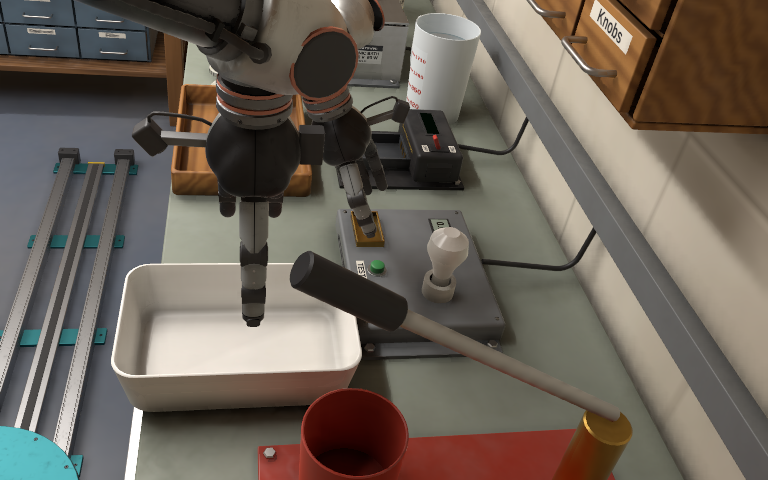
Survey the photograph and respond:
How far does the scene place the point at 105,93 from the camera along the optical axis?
3190 mm

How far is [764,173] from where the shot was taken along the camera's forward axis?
79.8 cm

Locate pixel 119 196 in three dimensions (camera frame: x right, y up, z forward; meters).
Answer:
(-0.948, 0.156, 2.570)

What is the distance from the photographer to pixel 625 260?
1.03 m

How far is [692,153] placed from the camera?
0.92 meters

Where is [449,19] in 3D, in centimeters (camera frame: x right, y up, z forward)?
(14.0, 47.0, 152.9)

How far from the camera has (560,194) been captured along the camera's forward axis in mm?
1300

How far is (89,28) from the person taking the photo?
281.5 cm

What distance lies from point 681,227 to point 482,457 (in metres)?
0.40

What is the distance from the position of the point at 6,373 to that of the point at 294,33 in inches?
72.10

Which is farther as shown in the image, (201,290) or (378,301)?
(201,290)

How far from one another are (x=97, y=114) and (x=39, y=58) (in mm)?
310

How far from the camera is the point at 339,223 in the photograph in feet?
3.88

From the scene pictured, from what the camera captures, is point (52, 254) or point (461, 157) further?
point (52, 254)

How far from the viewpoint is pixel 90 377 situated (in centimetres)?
199.2

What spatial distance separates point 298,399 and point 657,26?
23.49 inches

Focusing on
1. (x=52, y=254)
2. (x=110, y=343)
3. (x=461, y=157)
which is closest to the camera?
(x=461, y=157)

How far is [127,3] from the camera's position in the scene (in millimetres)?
374

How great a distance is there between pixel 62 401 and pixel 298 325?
1.14 metres

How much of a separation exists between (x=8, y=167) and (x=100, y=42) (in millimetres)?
607

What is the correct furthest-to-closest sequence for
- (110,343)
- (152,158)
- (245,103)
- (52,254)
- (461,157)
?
1. (152,158)
2. (52,254)
3. (110,343)
4. (461,157)
5. (245,103)

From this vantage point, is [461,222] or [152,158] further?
[152,158]

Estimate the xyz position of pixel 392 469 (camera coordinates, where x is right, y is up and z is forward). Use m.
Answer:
(0.009, -0.238, 0.743)
